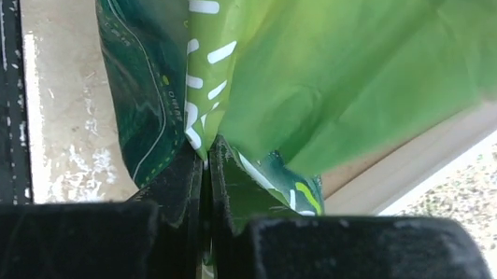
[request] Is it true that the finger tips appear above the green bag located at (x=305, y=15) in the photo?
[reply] no
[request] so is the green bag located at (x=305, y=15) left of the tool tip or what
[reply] no
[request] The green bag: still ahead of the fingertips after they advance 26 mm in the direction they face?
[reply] yes
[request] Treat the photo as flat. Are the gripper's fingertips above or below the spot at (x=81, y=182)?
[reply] above
